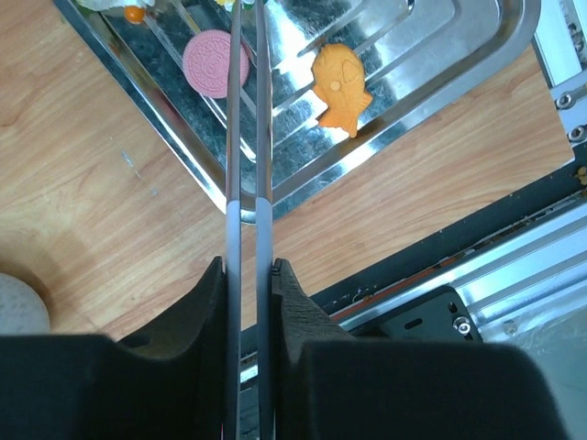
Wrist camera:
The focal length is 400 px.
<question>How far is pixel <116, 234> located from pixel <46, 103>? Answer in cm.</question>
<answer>11</answer>
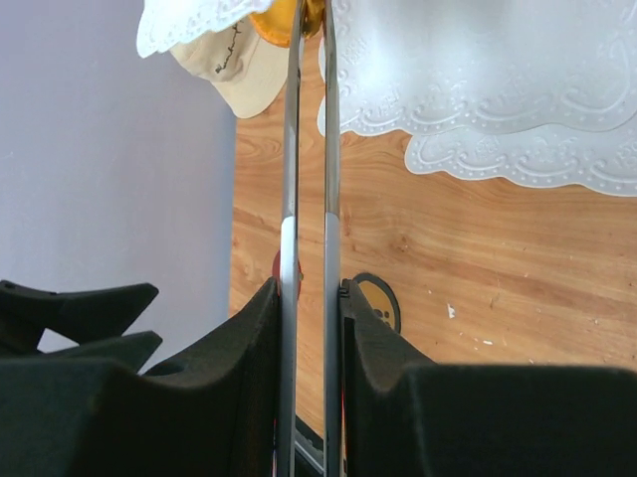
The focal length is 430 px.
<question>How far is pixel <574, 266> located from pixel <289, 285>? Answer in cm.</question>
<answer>25</answer>
